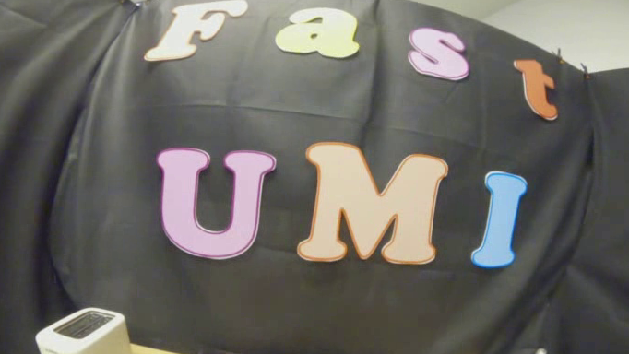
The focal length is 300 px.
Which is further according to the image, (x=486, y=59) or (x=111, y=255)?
(x=486, y=59)

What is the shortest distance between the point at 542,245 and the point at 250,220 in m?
0.835

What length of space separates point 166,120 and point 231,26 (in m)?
0.355

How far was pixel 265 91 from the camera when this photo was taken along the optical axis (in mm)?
710

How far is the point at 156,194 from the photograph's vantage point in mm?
672

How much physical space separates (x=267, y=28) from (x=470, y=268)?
92.0 cm

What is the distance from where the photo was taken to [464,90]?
2.417ft

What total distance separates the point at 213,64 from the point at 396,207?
624mm

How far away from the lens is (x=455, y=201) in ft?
2.299

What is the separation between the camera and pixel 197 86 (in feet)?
2.320

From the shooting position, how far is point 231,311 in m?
0.648

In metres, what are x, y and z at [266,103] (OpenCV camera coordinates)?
(-0.114, -0.207, 0.706)

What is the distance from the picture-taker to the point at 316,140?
0.699 m

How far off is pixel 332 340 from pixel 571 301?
82.4 cm

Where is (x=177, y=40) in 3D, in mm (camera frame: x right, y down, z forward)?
(-382, -481, 725)

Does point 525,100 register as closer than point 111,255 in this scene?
No

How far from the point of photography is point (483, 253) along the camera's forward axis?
69.3 centimetres

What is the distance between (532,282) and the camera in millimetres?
700

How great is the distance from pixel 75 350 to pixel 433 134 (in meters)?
0.920

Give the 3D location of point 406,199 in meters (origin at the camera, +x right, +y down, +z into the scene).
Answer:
(0.216, 0.055, 0.690)
